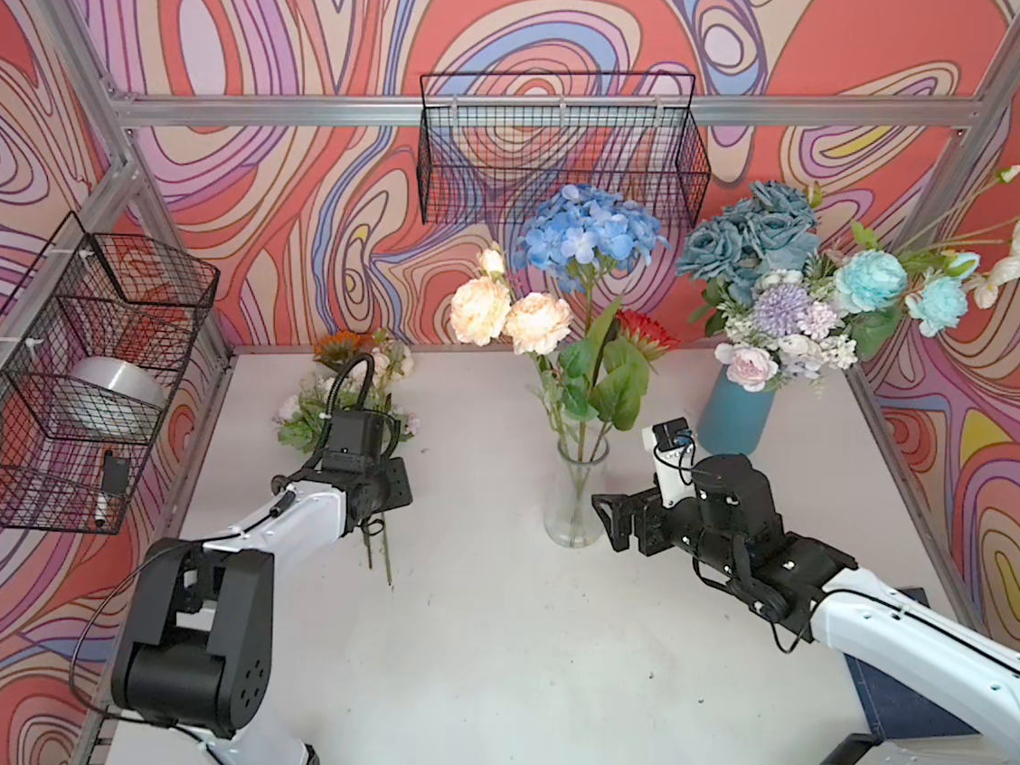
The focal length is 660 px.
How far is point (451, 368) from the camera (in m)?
1.209
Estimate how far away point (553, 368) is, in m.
0.779
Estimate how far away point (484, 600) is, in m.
0.924
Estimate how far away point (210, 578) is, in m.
0.514
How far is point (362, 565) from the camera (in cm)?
95.8
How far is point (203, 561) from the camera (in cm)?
51.3
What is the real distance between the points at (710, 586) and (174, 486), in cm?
86.7
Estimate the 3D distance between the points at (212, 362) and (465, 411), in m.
0.511
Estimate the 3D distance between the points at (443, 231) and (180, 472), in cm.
59.6
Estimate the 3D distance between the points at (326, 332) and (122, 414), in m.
0.538
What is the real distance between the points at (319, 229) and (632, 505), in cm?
70.4
